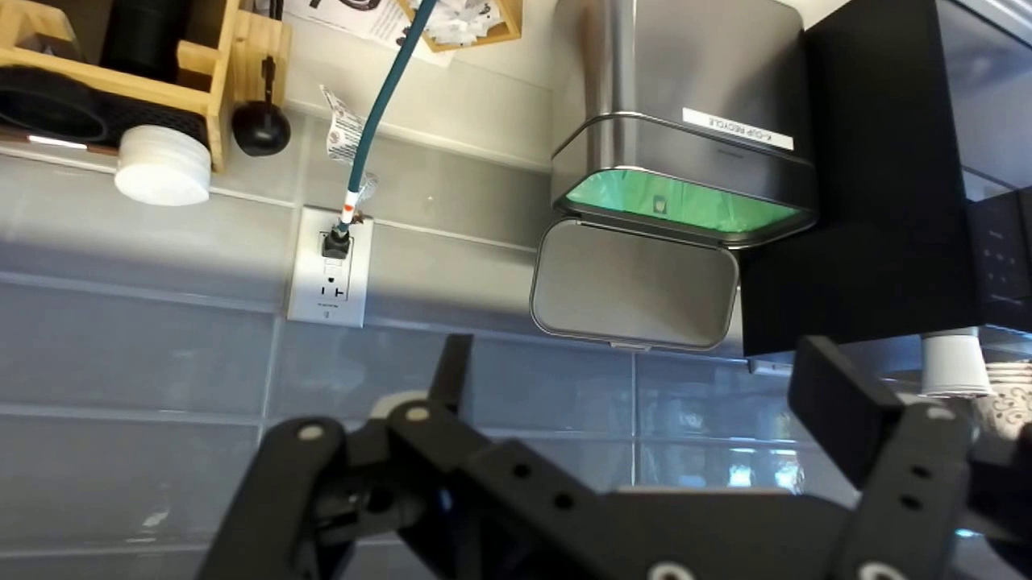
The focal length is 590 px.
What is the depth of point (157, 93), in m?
0.42
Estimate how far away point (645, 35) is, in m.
0.50
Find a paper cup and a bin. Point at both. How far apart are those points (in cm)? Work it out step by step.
Paper cup: pixel (954, 365), depth ≈ 46.8 cm
Bin: pixel (726, 64), depth ≈ 52.6 cm
Offset across the image ≈ 30.6 cm
Depth offset = 52.6 − 46.8 = 5.8 cm
Total distance = √(offset across the image² + depth offset²) = √(30.6² + 5.8²) = 31.1 cm
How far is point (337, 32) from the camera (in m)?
0.60
